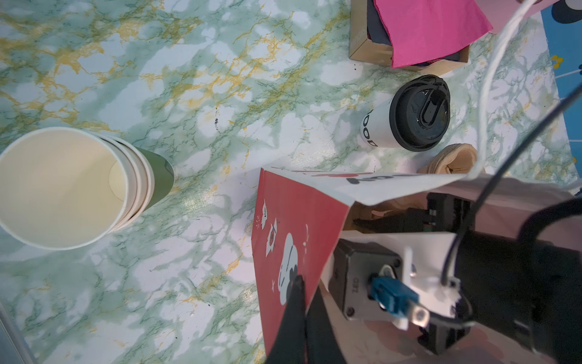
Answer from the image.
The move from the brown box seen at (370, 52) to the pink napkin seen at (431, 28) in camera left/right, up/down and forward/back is 0.10 metres right, 0.04 metres up and 0.00 metres forward.
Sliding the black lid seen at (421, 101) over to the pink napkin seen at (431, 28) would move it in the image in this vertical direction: up.
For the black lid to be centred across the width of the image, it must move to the left.
